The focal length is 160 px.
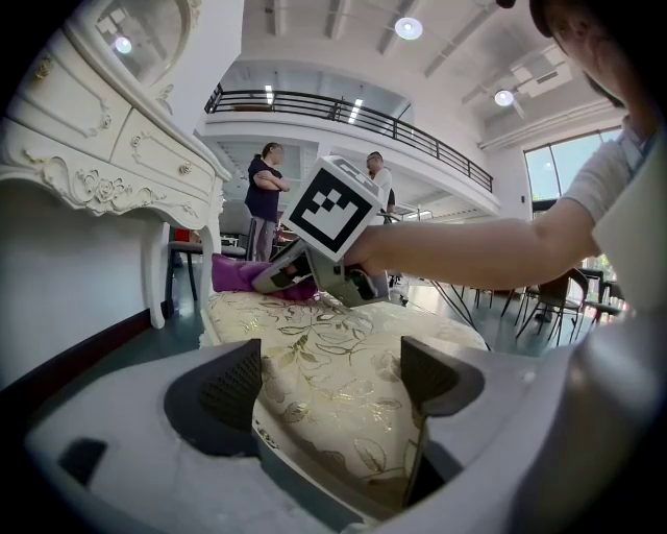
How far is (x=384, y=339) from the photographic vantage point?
5.13 inches

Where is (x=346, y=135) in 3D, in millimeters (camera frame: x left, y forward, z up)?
(-247, 2470, 2421)

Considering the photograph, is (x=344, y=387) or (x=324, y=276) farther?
(x=324, y=276)

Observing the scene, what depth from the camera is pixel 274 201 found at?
1407mm

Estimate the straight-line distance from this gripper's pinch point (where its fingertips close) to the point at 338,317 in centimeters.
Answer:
6.0

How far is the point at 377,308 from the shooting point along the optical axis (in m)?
0.217

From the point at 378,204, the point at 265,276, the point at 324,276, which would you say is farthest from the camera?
the point at 265,276

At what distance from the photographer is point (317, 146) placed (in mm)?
2556

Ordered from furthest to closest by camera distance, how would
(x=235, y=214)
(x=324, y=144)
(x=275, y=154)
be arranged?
(x=324, y=144)
(x=275, y=154)
(x=235, y=214)

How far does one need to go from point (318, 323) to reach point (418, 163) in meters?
3.918

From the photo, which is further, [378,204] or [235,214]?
[235,214]

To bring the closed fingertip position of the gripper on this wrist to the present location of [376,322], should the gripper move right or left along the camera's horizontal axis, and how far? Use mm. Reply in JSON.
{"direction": "right", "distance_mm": 40}

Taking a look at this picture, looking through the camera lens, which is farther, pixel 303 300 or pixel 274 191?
pixel 274 191

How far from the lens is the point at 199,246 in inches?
25.97

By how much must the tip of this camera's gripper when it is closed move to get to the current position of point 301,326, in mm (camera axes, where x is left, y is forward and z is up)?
(37, 28, -5)

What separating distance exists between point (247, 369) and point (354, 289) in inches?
5.31

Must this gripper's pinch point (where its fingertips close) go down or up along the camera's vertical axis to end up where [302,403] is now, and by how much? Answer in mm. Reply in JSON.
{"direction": "down", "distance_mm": 21}

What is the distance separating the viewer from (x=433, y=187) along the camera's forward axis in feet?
11.463

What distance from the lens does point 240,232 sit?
3.168ft

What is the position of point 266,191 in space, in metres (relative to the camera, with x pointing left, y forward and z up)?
(0.613, 1.304, 0.663)

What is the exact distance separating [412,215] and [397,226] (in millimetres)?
4652

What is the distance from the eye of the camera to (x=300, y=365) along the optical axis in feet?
0.295

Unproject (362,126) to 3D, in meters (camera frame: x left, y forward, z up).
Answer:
(-0.622, 2.743, 2.968)

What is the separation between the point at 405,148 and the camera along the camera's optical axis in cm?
266.8

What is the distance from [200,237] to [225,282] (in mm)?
500

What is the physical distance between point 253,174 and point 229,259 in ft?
4.484
